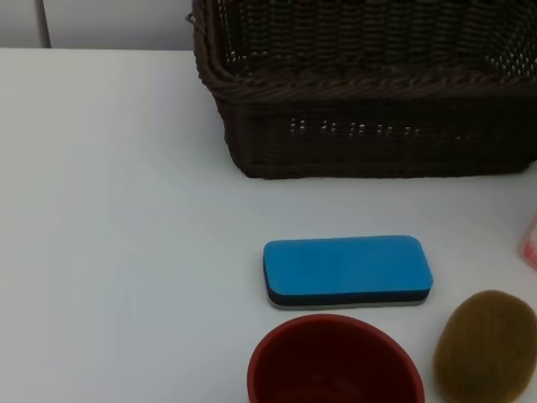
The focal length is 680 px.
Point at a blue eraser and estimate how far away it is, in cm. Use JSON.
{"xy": [320, 272], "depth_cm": 47.6}
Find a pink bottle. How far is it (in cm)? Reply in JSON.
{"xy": [533, 248], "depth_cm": 49.6}
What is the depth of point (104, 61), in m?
0.678
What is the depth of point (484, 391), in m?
0.407
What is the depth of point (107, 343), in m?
0.455
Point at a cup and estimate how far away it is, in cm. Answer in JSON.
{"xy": [336, 391], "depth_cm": 40.0}
